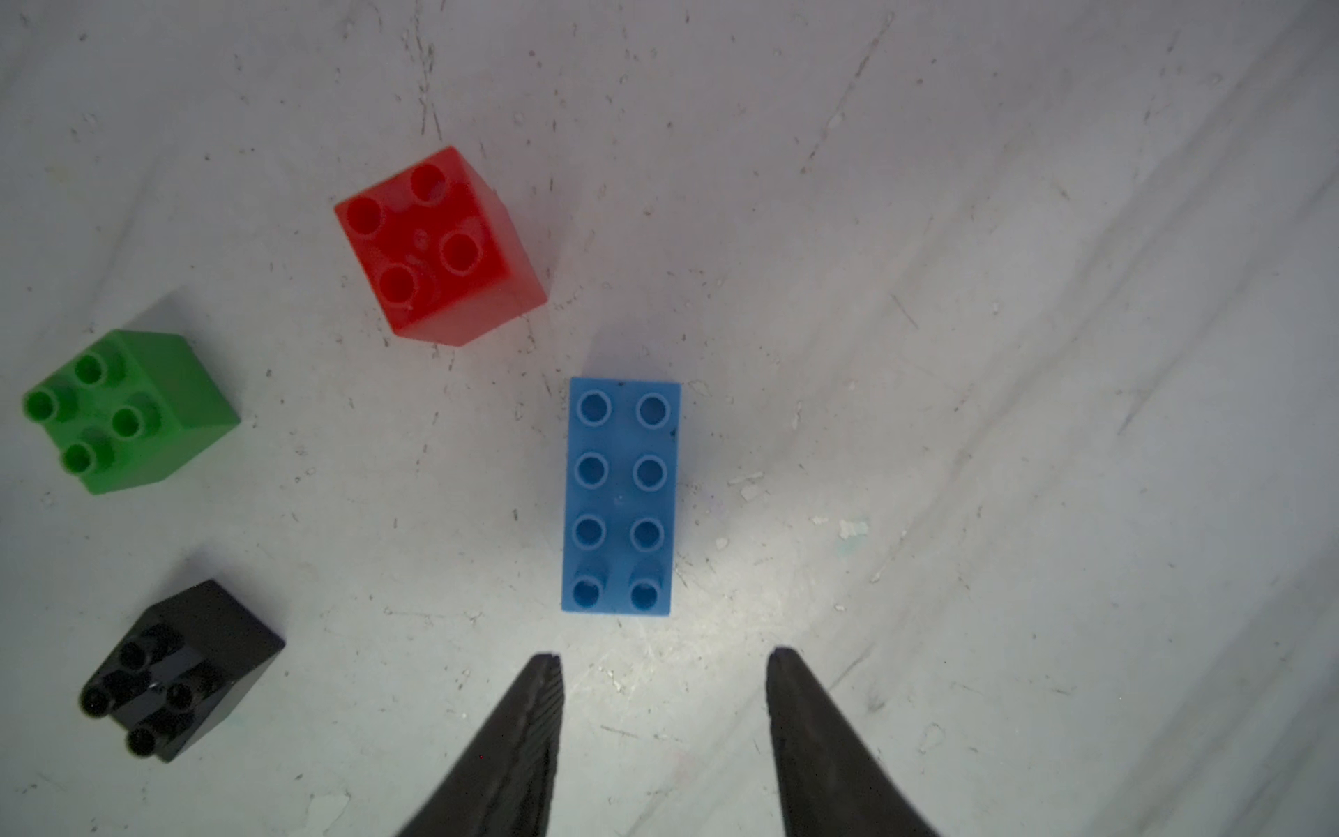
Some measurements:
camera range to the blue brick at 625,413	14 centimetres
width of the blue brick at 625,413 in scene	3 centimetres
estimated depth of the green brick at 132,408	13 centimetres
